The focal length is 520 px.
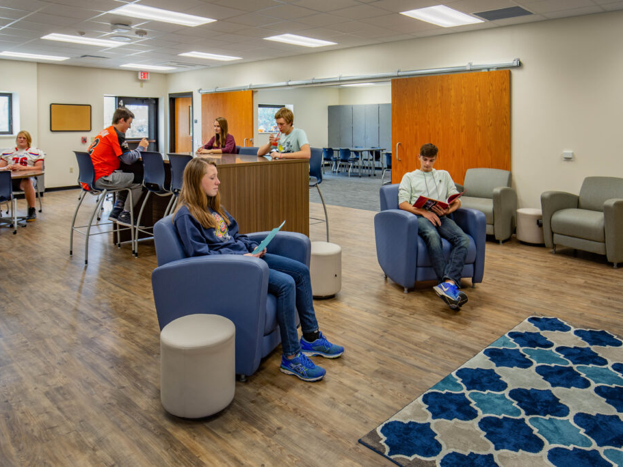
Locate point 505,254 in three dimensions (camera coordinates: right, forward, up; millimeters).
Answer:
(2157, 5882, -228)

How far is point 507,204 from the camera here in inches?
253

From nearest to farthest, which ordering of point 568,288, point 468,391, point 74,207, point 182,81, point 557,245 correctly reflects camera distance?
point 468,391, point 568,288, point 557,245, point 74,207, point 182,81

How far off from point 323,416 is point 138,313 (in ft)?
6.33

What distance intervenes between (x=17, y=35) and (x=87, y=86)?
3922mm

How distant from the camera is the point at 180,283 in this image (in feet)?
8.79

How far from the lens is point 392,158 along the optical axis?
806cm

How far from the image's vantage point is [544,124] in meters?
6.59

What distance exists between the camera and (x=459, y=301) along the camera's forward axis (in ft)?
12.7

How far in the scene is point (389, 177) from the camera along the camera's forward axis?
14.4 meters

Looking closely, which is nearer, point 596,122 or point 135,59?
point 596,122

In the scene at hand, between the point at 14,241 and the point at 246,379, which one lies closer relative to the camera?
the point at 246,379

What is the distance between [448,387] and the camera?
275 cm

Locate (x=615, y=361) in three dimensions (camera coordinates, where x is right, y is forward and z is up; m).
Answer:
(1.76, 3.08, -0.74)

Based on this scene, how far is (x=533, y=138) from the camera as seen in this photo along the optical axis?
22.0ft

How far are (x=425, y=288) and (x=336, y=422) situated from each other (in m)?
2.30

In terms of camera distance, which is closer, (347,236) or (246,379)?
(246,379)

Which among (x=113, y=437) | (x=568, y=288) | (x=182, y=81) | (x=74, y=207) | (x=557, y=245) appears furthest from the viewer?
(x=182, y=81)

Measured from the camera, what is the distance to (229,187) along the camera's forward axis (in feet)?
14.0

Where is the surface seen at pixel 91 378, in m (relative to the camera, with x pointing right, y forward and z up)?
(-1.19, 2.80, -0.78)

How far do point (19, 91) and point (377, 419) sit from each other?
10640 millimetres

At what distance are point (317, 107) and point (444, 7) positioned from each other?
36.0 ft

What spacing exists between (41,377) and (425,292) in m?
2.91
